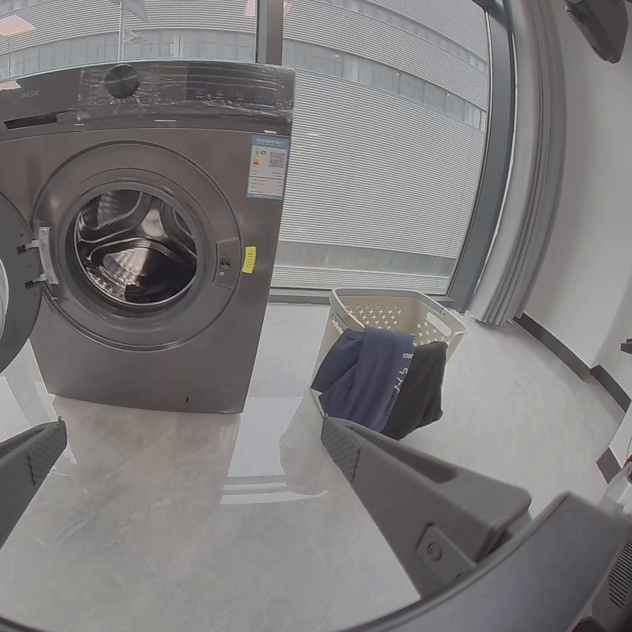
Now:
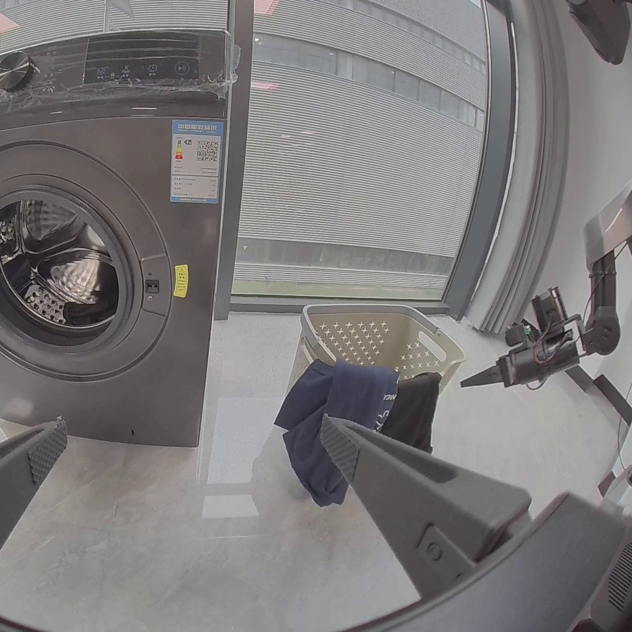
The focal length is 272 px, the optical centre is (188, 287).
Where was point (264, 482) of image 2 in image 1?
[301, 442]
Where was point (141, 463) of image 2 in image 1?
[193, 429]
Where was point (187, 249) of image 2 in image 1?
[255, 235]
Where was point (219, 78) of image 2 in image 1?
[288, 106]
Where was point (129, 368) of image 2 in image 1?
[195, 337]
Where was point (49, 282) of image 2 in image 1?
[101, 269]
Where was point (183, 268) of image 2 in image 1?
[252, 249]
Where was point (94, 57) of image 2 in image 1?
[193, 79]
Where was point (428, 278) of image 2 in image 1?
[433, 279]
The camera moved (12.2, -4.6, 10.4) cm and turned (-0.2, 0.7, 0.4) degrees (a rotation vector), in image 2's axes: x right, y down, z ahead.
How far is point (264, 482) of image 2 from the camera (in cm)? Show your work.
Match in image 1: (301, 442)
Lens distortion: too large to triangulate
Depth ≈ 55.4 cm
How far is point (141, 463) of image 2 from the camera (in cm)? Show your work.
Match in image 1: (193, 429)
Lens distortion: too large to triangulate
Depth ≈ 59.4 cm
